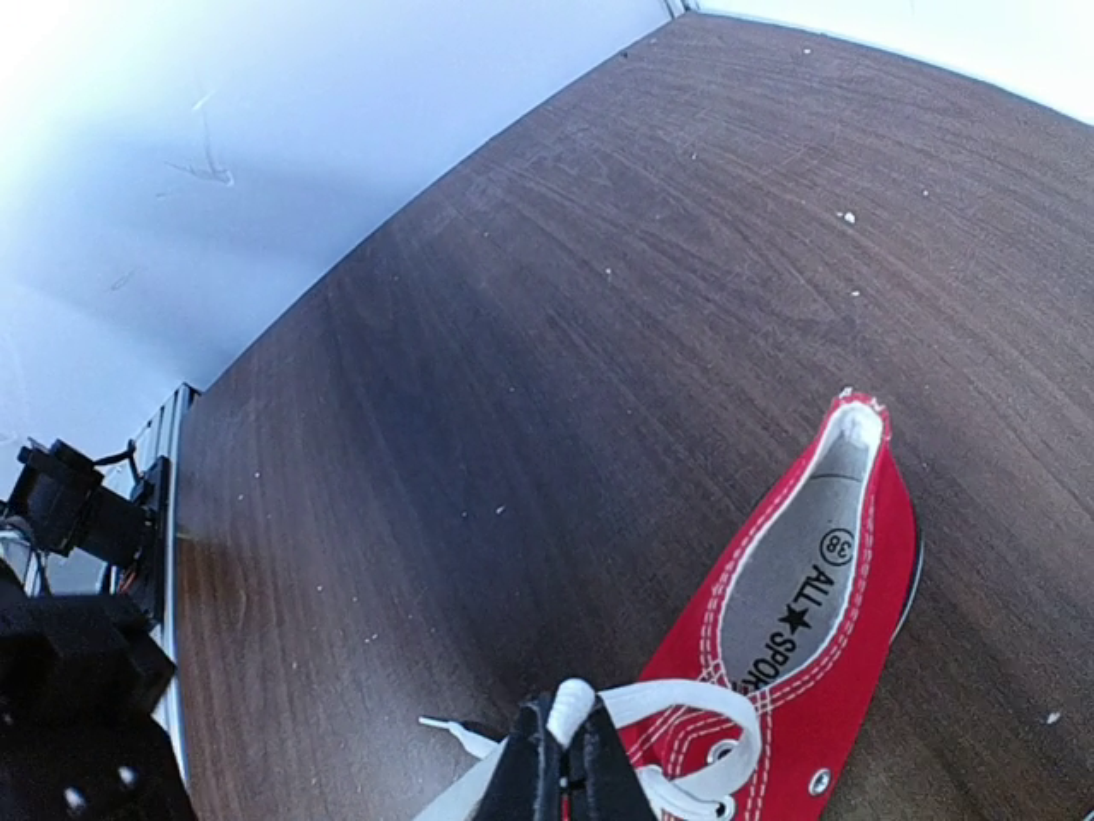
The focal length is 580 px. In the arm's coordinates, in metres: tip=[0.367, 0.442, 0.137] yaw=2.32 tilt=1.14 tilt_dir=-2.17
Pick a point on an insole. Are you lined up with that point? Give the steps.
Insole: at (788, 594)
Going straight down, the gripper lands at: (657, 740)
Error right in the picture ≈ 0.037 m
Error up in the picture ≈ 0.047 m
Picture right, in the arm's axes = (cos(yaw), sin(yaw)) = (cos(2.32), sin(2.32)) = (-0.681, 0.732)
Picture up, in the arm's axes = (-sin(yaw), cos(yaw)) = (-0.732, -0.681)
Move = error right * picture right + error up * picture up = 0.037 * (-0.681, 0.732) + 0.047 * (-0.732, -0.681) = (-0.060, -0.005) m
New position = tip + move = (0.367, 0.442) + (-0.060, -0.005) = (0.307, 0.437) m
Length of the move = sqrt((-0.060)^2 + (-0.005)^2) = 0.060 m
Lined up (within 0.02 m)? 0.060 >= 0.02, so no
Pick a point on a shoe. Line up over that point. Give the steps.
Shoe: at (739, 722)
Going straight down, the gripper lands at: (657, 740)
Error right in the picture ≈ 0.023 m
Error up in the picture ≈ 0.001 m
Picture right, in the arm's axes = (cos(yaw), sin(yaw)) = (cos(2.32), sin(2.32)) = (-0.681, 0.732)
Picture up, in the arm's axes = (-sin(yaw), cos(yaw)) = (-0.732, -0.681)
Move = error right * picture right + error up * picture up = 0.023 * (-0.681, 0.732) + 0.001 * (-0.732, -0.681) = (-0.016, 0.016) m
New position = tip + move = (0.367, 0.442) + (-0.016, 0.016) = (0.351, 0.458) m
Length of the move = sqrt((-0.016)^2 + 0.016^2) = 0.023 m
Already lined up (within 0.02 m)? 0.023 >= 0.02, so no
